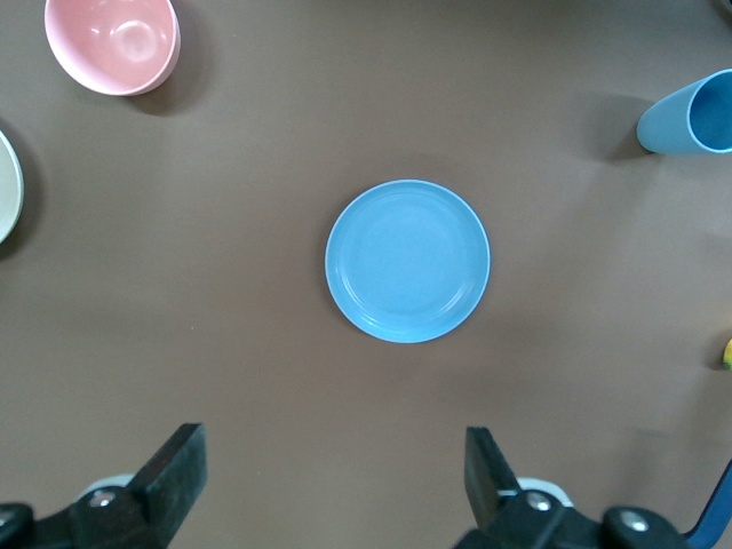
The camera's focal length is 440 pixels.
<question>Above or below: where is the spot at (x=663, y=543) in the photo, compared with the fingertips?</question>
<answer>In the photo, the spot at (x=663, y=543) is below the fingertips.</answer>
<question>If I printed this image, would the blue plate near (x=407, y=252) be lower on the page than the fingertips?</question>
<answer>No.</answer>
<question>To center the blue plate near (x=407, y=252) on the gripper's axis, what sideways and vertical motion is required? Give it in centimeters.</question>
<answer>You'd move 6.2 centimeters to the right and 4.5 centimeters up.</answer>
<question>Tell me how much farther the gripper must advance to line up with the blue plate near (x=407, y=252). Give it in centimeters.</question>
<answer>39.2 centimeters ahead.</answer>
